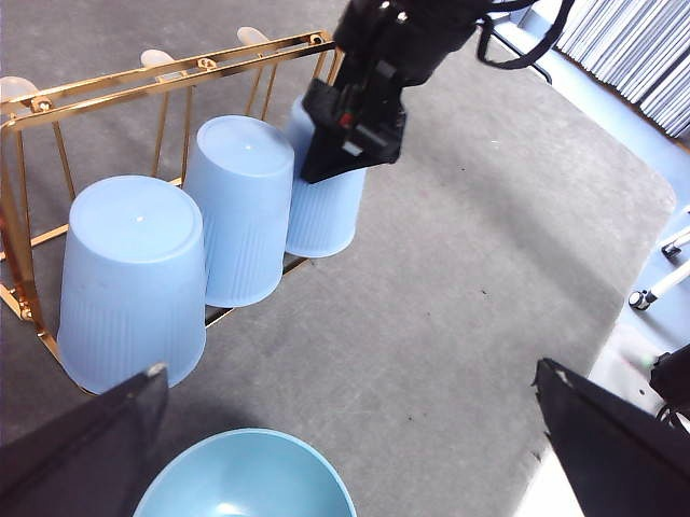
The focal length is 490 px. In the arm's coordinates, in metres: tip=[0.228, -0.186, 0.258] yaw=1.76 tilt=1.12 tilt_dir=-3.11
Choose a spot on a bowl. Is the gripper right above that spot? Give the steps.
Bowl: pixel (249, 478)
Where the gripper would land: below the picture
Gap right in the picture ≈ -0.001 m
Gap up in the picture ≈ 0.041 m
Picture right, in the arm's axes = (cos(yaw), sin(yaw)) = (cos(1.76), sin(1.76)) = (-0.188, 0.982)
Picture up, in the arm's axes = (-sin(yaw), cos(yaw)) = (-0.982, -0.188)
Move = gap right · picture right + gap up · picture up = -0.001 · (-0.188, 0.982) + 0.041 · (-0.982, -0.188) = (-0.040, -0.009) m
New position = tip + move = (0.228, -0.186) + (-0.040, -0.009) = (0.188, -0.195) m
Distance to move = √((-0.040)² + (-0.009)²) = 0.041 m
Lined up (within 0.02 m)? 0.041 ≥ 0.02, so no
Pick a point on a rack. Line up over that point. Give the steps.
Rack: pixel (163, 73)
Where the gripper would land: below the picture
Gap right in the picture ≈ -0.092 m
Gap up in the picture ≈ 0.188 m
Picture right, in the arm's axes = (cos(yaw), sin(yaw)) = (cos(1.76), sin(1.76)) = (-0.188, 0.982)
Picture up, in the arm's axes = (-sin(yaw), cos(yaw)) = (-0.982, -0.188)
Move = gap right · picture right + gap up · picture up = -0.092 · (-0.188, 0.982) + 0.188 · (-0.982, -0.188) = (-0.167, -0.126) m
New position = tip + move = (0.228, -0.186) + (-0.167, -0.126) = (0.061, -0.312) m
Distance to move = √((-0.167)² + (-0.126)²) = 0.209 m
Lined up already (within 0.02 m)? 0.209 ≥ 0.02, so no
